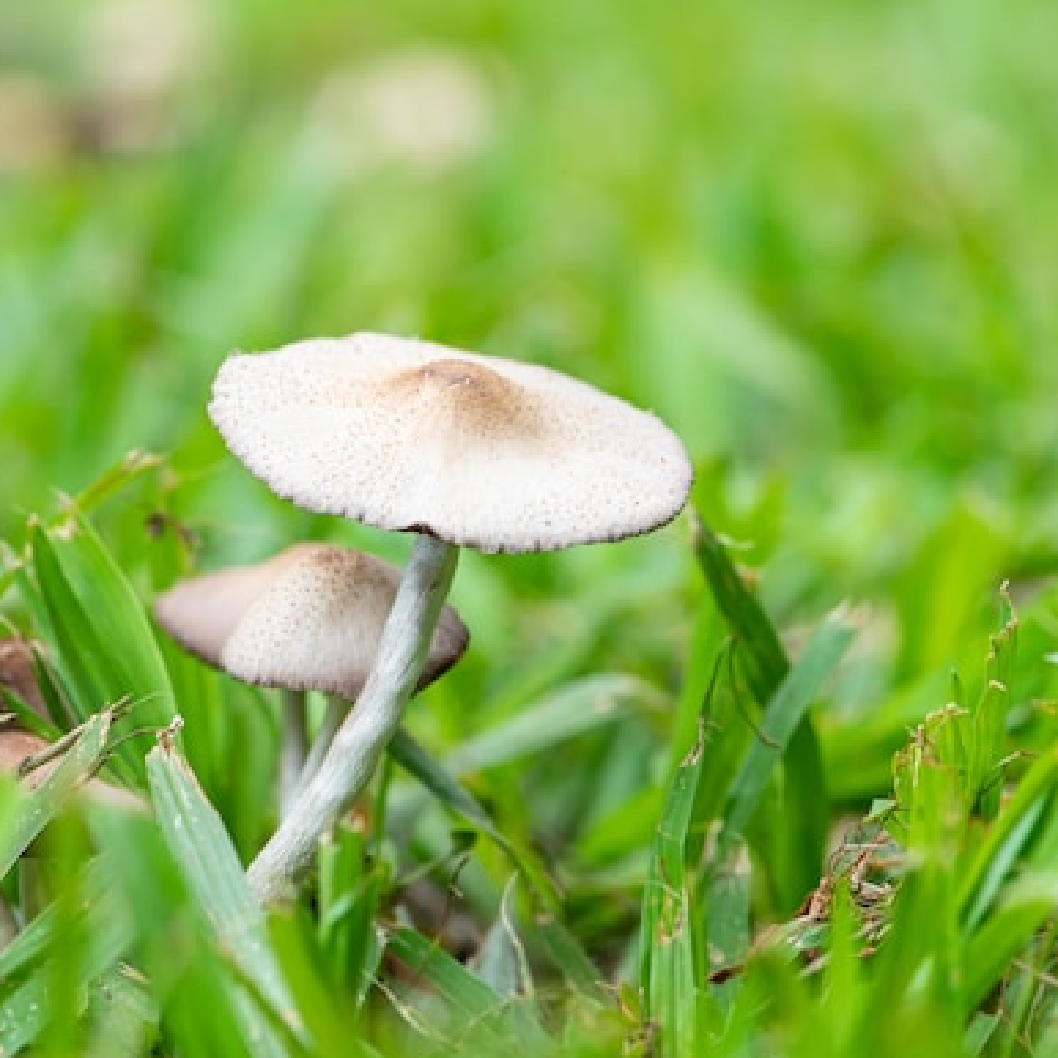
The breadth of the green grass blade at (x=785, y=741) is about 5 mm.
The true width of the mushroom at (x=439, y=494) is 39 mm.
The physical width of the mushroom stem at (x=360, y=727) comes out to 4 mm.
